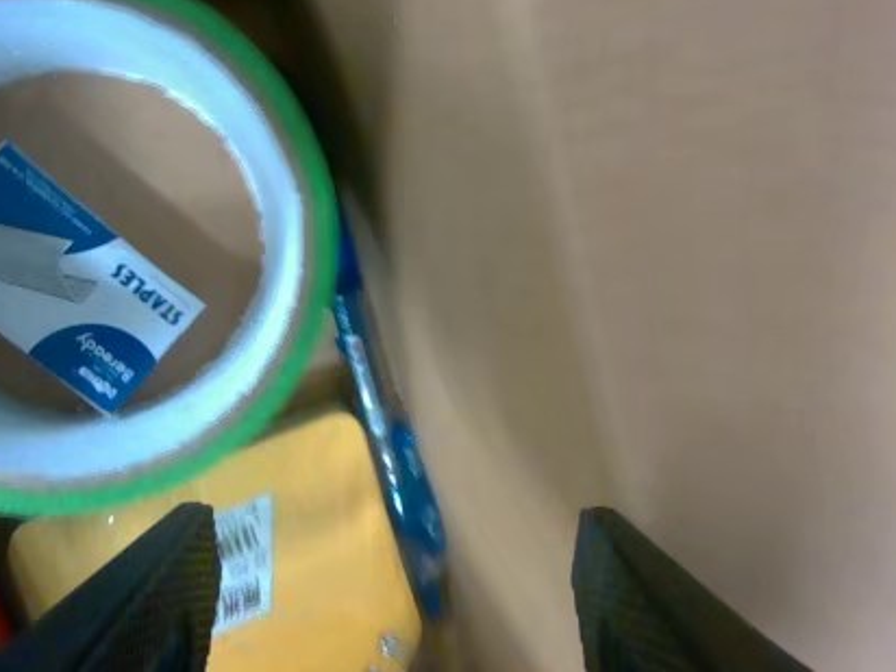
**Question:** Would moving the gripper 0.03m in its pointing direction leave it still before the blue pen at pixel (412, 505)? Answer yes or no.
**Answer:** Yes

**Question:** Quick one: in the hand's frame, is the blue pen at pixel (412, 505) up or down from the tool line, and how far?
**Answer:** 0.052m down

